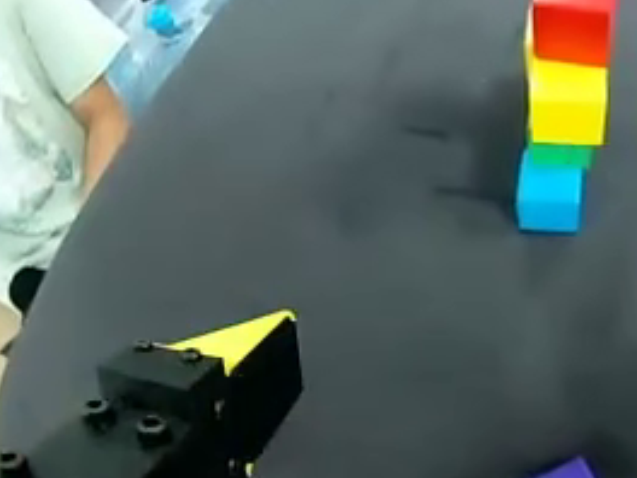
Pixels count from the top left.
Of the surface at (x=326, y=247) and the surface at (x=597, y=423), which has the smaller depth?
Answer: The surface at (x=597, y=423).
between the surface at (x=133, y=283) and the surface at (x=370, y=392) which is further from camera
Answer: The surface at (x=133, y=283).
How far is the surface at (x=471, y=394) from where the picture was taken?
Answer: 222 mm.
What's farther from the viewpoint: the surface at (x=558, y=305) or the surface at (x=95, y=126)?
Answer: The surface at (x=95, y=126).
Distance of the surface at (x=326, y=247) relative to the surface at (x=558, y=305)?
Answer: 130 mm.
